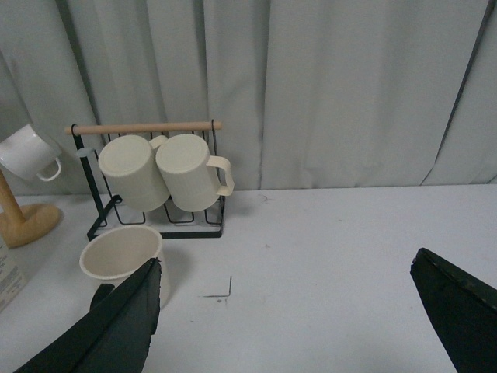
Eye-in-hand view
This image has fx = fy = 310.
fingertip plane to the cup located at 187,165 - 30.1 centimetres
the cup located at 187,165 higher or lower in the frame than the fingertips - higher
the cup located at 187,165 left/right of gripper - left
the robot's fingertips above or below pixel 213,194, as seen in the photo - below
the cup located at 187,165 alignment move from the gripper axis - left 9.1 centimetres, down 11.0 centimetres
